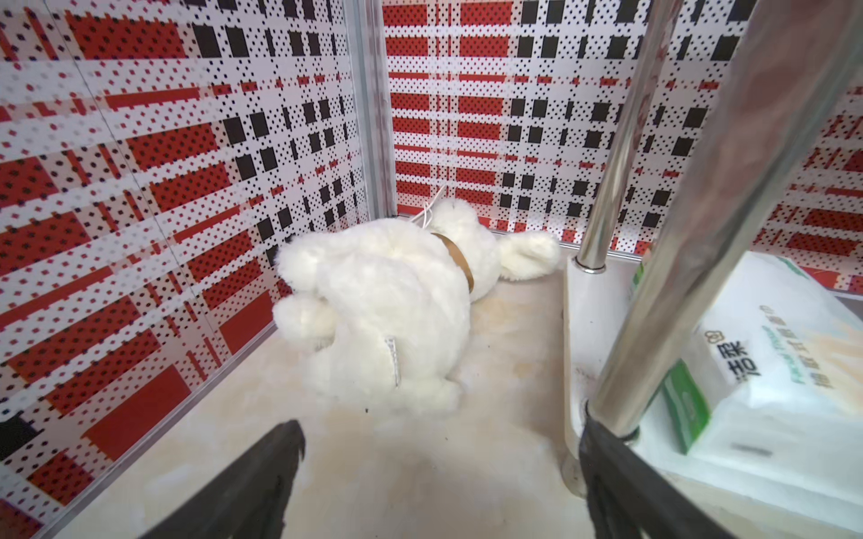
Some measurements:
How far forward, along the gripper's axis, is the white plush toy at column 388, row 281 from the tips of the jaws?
About 11.1 centimeters, forward only.
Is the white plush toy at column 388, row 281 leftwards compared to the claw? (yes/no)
Yes.
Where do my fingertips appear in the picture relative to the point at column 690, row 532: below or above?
The fingertips appear above the point at column 690, row 532 in the picture.
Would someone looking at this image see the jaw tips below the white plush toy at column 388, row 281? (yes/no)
Yes.
